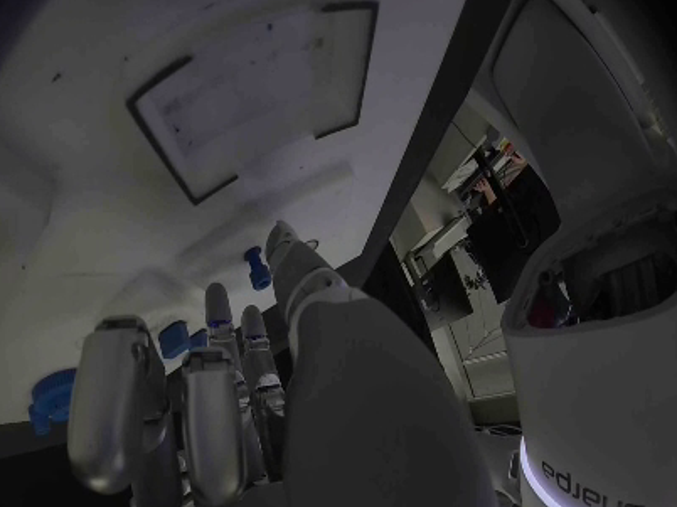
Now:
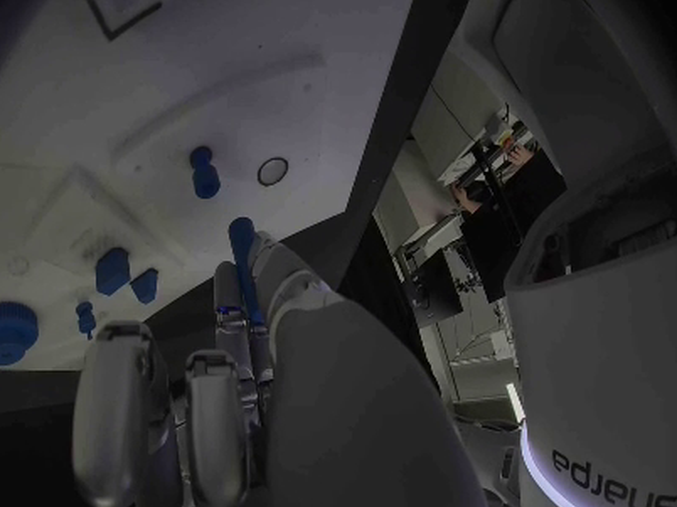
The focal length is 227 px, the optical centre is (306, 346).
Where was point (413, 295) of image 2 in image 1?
[423, 298]
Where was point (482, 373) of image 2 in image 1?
[495, 369]
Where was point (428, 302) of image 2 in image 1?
[438, 305]
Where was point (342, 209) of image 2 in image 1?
[359, 253]
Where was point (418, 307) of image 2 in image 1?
[429, 311]
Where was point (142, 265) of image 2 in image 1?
[197, 329]
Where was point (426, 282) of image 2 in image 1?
[436, 285]
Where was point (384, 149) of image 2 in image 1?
[396, 206]
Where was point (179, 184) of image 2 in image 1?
[233, 272]
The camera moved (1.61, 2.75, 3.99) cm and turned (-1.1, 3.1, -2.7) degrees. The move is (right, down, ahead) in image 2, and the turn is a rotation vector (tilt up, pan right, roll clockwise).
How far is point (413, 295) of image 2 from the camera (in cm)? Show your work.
In image 1: (423, 298)
Lens distortion: too large to triangulate
Estimated depth ≈ 130.4 cm
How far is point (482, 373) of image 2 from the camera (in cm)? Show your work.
In image 1: (495, 369)
Lens distortion: too large to triangulate
Estimated depth ≈ 310.3 cm
